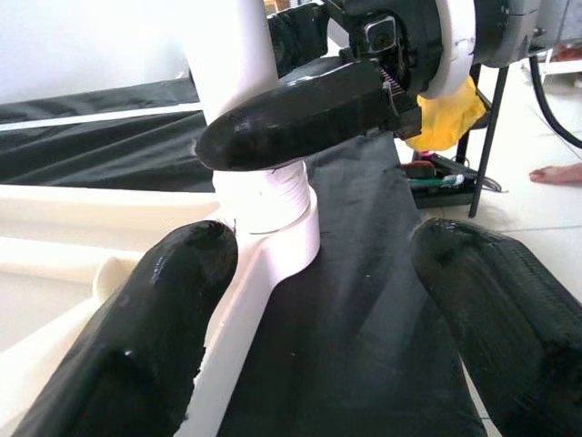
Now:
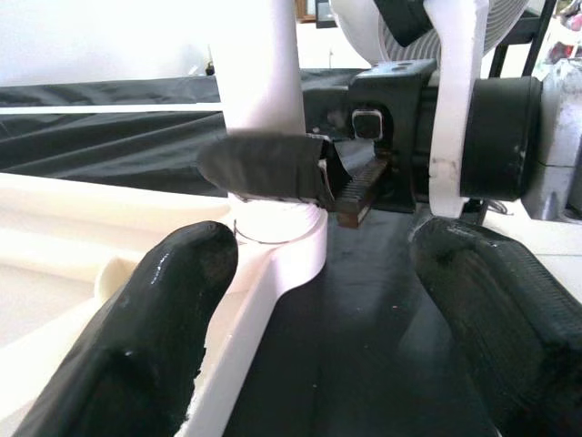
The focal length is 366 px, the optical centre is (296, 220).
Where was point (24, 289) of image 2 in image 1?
[21, 293]
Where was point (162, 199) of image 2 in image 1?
[144, 198]
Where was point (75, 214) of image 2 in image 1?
[64, 219]
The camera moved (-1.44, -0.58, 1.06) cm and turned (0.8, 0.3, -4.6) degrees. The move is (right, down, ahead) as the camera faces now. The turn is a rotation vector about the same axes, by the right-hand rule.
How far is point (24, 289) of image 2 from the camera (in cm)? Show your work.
In image 1: (21, 293)
Lens distortion: small
With the camera's turn undone = (21, 293) rotated by (-0.8, -0.3, 4.6) degrees = (12, 276)
Shift in y = 276 - 289 = -13 px
Pixels from centre = 276 - 220 = 56 px
Depth = (focal length · move down - pixels from centre · move ahead) / shift = (366 · (-0.58) - 56 · 1.06) / (-13) = (-212.28 - 59.36) / (-13) = -271.64 / (-13) = 20.9 cm
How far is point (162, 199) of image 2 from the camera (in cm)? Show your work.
In image 1: (144, 198)
Lens distortion: small
With the camera's turn undone = (144, 198) rotated by (-0.8, -0.3, 4.6) degrees = (144, 191)
Shift in x = 144 - 162 = -18 px
Pixels from centre = 144 - 296 = -152 px
Depth = (focal length · move right - pixels from centre · move ahead) / shift = (366 · (-1.44) - (-152) · 1.06) / (-18) = (-527.04 - (-161.12)) / (-18) = -365.92 / (-18) = 20.3 cm
